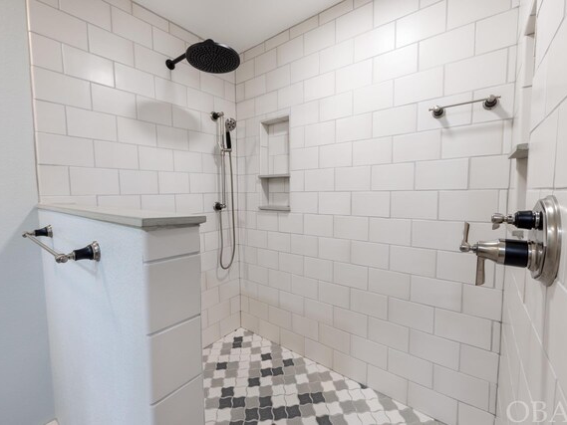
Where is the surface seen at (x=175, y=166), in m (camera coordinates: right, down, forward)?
(-0.70, -0.30, 1.64)

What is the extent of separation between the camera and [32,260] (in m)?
1.14

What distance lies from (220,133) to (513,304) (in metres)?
1.81

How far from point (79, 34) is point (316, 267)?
68.8 inches

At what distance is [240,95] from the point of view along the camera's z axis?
1.95 m

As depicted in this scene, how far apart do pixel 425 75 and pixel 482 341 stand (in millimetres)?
1217

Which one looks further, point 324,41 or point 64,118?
point 324,41

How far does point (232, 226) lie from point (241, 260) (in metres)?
0.29

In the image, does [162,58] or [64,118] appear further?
[162,58]

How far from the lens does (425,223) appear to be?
1.24 meters

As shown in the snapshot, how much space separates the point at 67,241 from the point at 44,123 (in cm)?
66

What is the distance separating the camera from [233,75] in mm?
1956

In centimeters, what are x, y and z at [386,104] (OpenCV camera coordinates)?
(52, -55, 131)

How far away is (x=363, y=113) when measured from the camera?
1387mm

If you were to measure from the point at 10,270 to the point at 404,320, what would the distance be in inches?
72.7

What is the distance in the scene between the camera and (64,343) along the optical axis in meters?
0.98

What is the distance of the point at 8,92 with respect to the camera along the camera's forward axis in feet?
3.41

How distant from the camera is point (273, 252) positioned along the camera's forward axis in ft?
6.06

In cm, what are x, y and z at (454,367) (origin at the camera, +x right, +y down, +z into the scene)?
(78, 71, 120)

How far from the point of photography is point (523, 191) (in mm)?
881

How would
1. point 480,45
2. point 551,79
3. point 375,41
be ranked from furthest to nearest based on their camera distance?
point 375,41
point 480,45
point 551,79

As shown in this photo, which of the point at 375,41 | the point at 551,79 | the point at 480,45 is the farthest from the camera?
the point at 375,41
